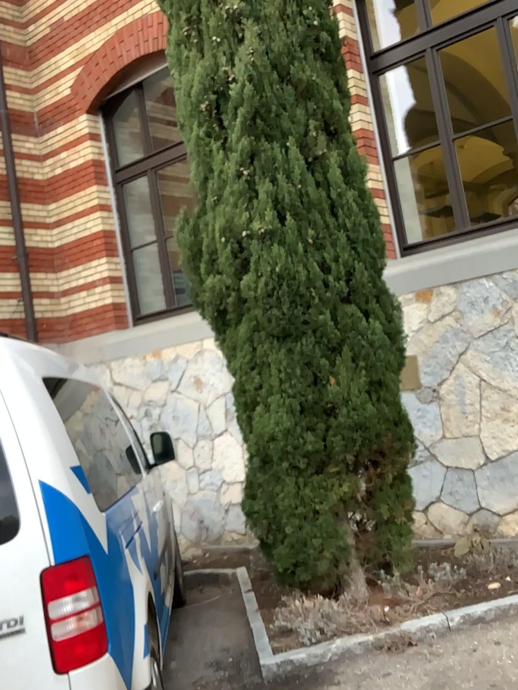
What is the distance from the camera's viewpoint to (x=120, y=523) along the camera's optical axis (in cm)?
314

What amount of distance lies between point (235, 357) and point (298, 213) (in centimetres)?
93

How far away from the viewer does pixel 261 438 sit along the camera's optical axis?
15.3ft

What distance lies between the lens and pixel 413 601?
4.50m

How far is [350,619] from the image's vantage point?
4.43 meters

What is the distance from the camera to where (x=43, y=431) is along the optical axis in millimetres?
2590

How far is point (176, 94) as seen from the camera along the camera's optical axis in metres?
4.86

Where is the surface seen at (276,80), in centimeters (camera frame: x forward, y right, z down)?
(458, 10, -157)

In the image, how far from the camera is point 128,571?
2.98 metres

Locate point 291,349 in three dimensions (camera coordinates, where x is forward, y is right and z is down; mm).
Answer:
(4442, 180, 26)

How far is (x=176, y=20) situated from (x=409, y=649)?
152 inches

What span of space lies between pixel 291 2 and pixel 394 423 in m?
2.60

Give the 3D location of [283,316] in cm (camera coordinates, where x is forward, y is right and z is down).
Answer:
(445, 14, -16)

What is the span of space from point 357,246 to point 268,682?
2361mm

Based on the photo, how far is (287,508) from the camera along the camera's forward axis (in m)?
4.56

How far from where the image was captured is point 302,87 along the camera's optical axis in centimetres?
462

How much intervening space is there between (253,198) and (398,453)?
172 cm
